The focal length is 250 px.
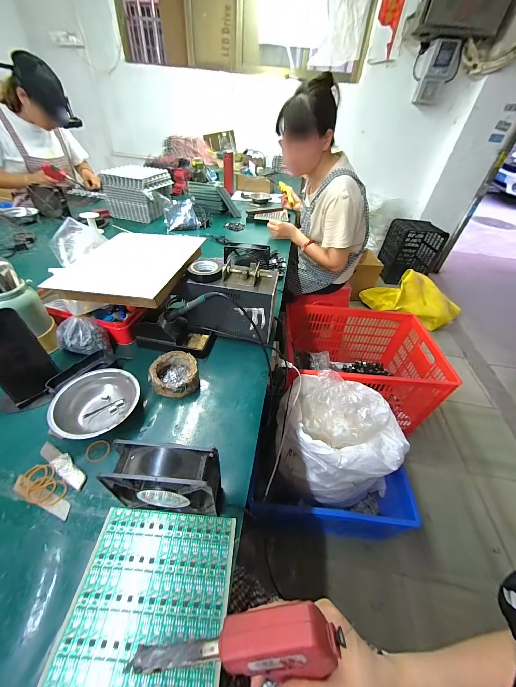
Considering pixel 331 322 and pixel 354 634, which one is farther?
pixel 331 322

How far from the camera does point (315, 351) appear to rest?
1462mm

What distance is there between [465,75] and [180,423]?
112.02 inches

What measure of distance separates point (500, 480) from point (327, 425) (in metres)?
0.94

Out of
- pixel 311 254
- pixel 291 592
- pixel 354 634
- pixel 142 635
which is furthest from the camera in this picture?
pixel 311 254

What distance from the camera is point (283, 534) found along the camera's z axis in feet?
2.80

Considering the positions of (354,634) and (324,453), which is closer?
(354,634)

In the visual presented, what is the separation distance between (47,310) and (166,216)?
756 mm

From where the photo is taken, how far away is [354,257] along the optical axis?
1.12m

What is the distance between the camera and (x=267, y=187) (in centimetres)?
169.1

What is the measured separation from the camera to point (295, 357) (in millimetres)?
1153

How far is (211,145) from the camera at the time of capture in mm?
2260

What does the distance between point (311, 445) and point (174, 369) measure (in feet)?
1.38

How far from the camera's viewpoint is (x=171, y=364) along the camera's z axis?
1.677 feet

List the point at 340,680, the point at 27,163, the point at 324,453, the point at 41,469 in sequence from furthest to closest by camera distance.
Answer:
the point at 27,163, the point at 324,453, the point at 41,469, the point at 340,680

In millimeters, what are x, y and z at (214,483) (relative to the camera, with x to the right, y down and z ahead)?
(-56, 180, 326)

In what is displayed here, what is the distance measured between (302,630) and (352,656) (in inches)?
2.66

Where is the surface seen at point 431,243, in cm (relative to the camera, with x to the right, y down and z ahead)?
(155.0, -89.5, 226.1)

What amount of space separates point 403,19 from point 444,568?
309.6 centimetres

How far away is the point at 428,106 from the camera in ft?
6.33

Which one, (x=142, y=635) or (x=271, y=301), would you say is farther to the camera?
(x=271, y=301)

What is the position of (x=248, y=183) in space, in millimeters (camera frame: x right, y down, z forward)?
(-62, -1061, 1676)

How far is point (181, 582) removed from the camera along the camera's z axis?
0.29m
